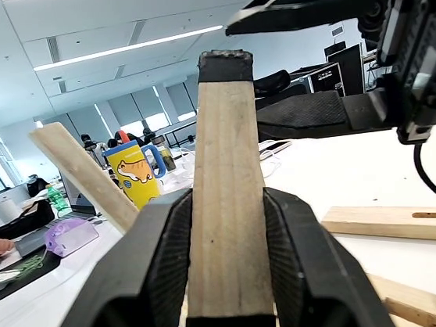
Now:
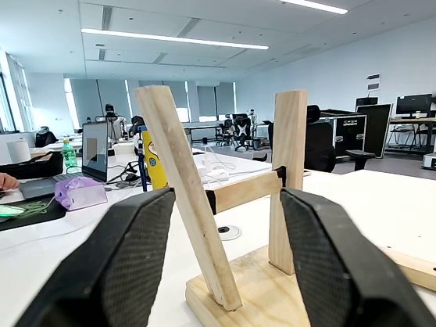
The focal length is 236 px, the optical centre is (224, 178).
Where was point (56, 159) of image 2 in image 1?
[44, 208]
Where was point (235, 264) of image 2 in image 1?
hidden
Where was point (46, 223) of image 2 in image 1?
[44, 276]
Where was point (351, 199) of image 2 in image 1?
[333, 158]
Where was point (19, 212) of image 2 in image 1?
[16, 274]
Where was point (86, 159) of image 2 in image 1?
[72, 198]
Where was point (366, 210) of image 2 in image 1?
[350, 166]
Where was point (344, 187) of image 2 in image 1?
[325, 147]
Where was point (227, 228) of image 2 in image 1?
hidden
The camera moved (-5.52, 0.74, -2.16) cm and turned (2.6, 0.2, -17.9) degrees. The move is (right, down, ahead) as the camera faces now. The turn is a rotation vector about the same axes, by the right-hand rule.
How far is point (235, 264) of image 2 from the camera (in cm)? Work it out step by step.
In image 1: hidden, so can't triangulate
Estimated depth ≈ 30.0 cm
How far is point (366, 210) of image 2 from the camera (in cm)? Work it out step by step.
In image 1: (350, 166)
Lens distortion: small
Without the rotation = (350, 166) rotated by (-2.6, -0.2, 17.9) degrees = (345, 216)
Disparity in x = 345 - 366 = -21 px
Pixels from centre = 345 - 224 = 121 px
Depth = (focal length × move right - pixels from centre × move ahead) / disparity = (236 × (-5.52) - 121 × (-2.16)) / (-21) = (-1302.72 - (-261.36)) / (-21) = -1041.36 / (-21) = 49.6 cm
